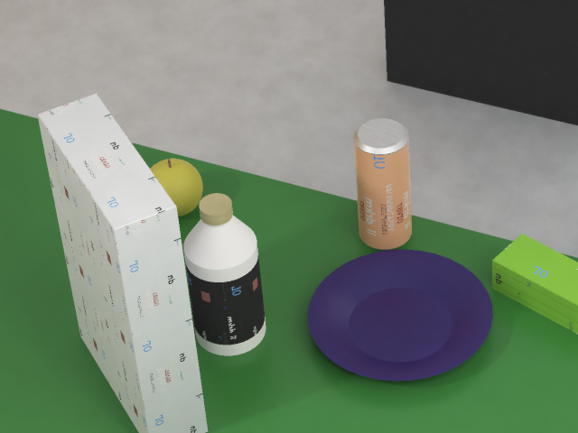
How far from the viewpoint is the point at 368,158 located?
1.90m

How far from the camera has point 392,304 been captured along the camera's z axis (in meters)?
1.92

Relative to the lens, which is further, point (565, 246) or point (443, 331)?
point (565, 246)

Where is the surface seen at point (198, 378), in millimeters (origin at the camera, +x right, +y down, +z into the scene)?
(-81, 144, 1767)

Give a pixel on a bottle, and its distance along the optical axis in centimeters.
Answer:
(224,280), 181.9 centimeters

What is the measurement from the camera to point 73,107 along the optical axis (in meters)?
1.73

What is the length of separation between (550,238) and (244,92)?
681mm

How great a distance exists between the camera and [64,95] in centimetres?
371.1

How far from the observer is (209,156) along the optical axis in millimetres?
3554

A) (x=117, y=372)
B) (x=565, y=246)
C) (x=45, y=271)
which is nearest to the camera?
(x=117, y=372)

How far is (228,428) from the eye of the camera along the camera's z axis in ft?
5.97

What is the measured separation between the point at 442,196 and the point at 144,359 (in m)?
1.76

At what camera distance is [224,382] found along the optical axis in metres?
1.86

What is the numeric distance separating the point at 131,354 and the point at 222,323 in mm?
152

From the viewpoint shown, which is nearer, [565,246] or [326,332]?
[326,332]

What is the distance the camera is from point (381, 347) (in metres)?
1.88

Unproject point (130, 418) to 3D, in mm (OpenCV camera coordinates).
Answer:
(-146, 187, 1833)

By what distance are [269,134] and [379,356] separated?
174.6cm

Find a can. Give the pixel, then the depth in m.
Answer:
(383, 183), 1.915 m
